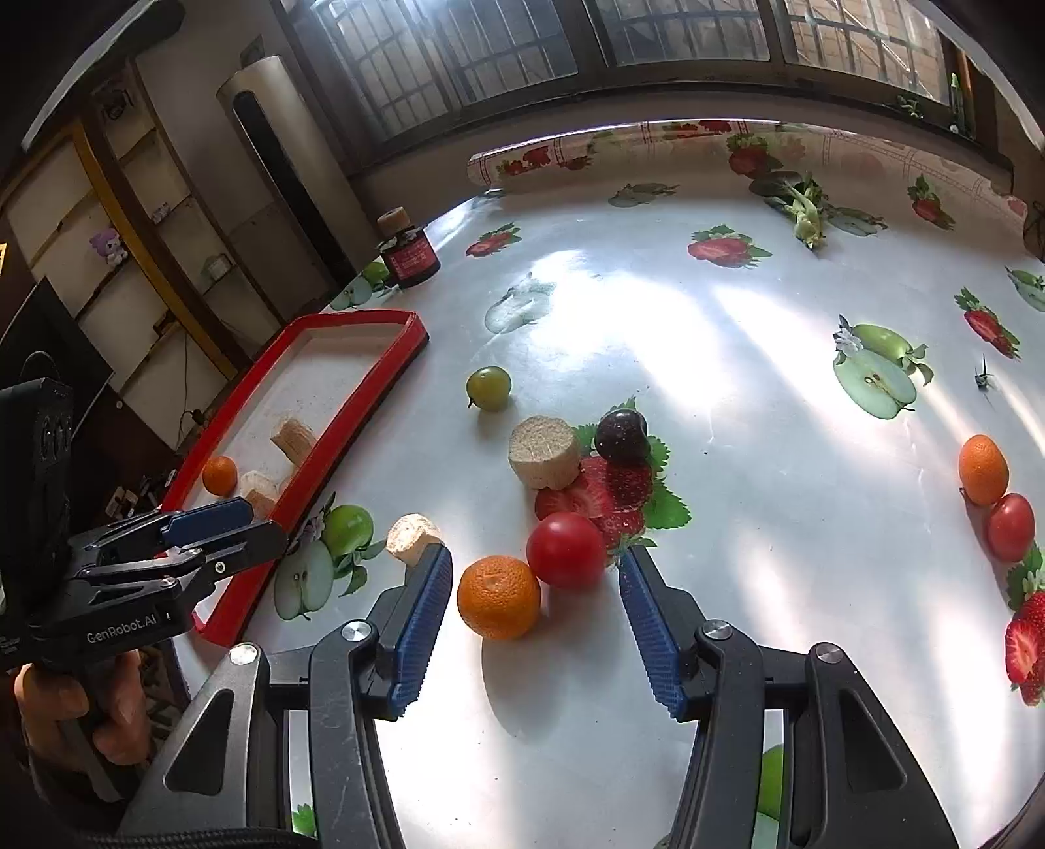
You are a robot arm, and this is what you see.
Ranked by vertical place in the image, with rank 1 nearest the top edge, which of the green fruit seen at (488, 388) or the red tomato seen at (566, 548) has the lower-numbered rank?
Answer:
the green fruit
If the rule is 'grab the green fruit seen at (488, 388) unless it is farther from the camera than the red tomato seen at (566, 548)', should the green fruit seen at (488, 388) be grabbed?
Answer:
no
